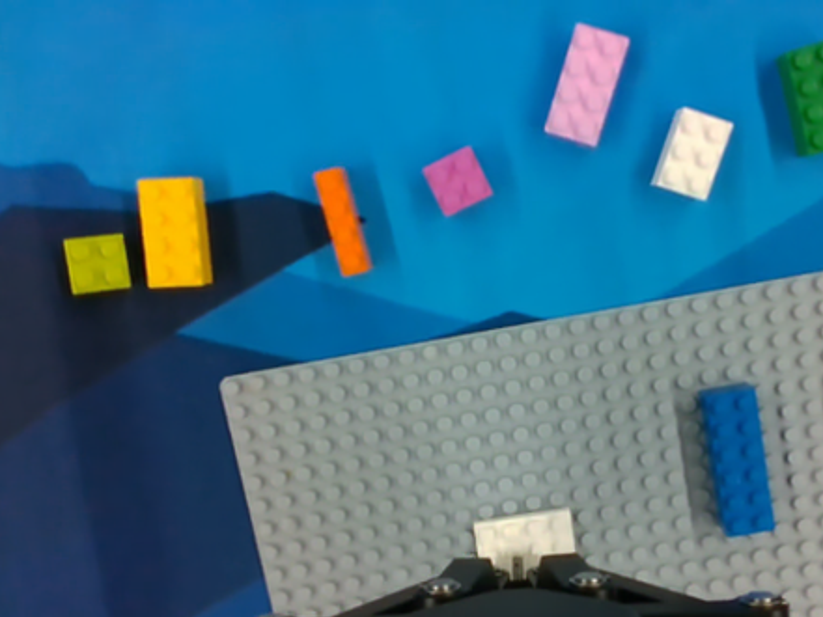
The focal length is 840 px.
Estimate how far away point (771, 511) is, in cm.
27.0
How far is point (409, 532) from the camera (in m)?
0.281
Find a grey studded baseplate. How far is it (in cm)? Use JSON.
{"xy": [411, 440], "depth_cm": 27.7}
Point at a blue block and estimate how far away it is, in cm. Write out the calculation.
Position in the image: (730, 401)
Endpoints: (725, 388), (750, 532)
Apparent span = sqrt((750 - 725)^2 + (532 - 388)^2) = 146 px
True span ≈ 4.7 cm
Distance = focal length * true span / apparent span = 840 * 4.7 / 146 = 27.0 cm
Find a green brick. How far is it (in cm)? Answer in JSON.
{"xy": [822, 120], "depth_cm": 25.8}
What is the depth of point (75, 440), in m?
0.274
